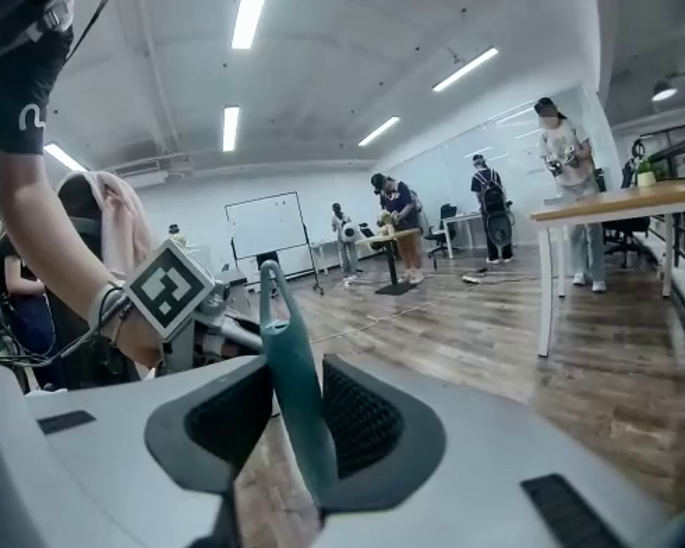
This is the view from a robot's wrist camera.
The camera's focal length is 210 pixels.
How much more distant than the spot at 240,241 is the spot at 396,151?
Relative to the camera, the spot at 396,151 is deeper than the spot at 240,241 by 2.02 m.
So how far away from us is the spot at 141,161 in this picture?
Relative to the camera, the spot at 141,161 sits at a depth of 2.35 m.
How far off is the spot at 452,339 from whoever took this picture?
The depth of the spot at 452,339 is 1.41 m.
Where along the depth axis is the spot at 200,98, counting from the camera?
From the viewpoint of this photo, the spot at 200,98 is 2.25 m away.
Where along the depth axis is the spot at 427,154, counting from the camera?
Measured from the camera, the spot at 427,154 is 4.44 m away.
